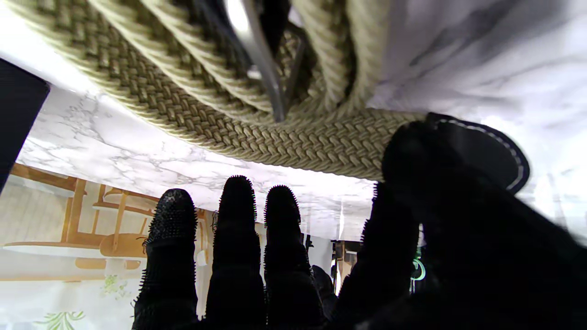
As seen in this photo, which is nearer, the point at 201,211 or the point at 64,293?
the point at 64,293

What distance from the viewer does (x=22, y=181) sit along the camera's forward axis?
46.6cm

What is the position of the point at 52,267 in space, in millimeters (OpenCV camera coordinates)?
(-457, 193, 478)

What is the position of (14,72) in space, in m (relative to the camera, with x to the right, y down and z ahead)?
(-0.140, -0.049, 0.125)

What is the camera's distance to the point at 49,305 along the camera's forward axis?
1.520ft

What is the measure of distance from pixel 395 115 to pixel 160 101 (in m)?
0.10

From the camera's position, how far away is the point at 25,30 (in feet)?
0.33

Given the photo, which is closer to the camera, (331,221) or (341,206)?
(341,206)

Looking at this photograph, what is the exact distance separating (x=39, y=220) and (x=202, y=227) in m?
0.42

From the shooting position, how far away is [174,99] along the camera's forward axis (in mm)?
101

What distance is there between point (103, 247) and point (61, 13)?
25.49 inches

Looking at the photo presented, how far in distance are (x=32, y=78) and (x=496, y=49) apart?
21.3cm

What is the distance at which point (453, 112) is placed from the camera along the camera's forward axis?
0.12m

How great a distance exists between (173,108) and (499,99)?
5.38 inches

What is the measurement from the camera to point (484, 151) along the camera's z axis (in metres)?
0.12

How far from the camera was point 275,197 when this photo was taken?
143mm

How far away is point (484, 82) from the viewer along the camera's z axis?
3.83 inches

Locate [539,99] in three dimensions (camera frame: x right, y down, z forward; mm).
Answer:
(104, -28, 102)

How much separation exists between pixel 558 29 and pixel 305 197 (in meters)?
0.28

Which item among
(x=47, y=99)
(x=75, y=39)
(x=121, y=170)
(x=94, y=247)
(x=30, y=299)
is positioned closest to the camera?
(x=75, y=39)

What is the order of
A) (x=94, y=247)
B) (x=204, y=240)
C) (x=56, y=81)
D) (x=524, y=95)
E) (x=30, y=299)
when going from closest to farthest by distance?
(x=524, y=95)
(x=56, y=81)
(x=30, y=299)
(x=94, y=247)
(x=204, y=240)

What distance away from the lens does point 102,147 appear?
0.774 feet
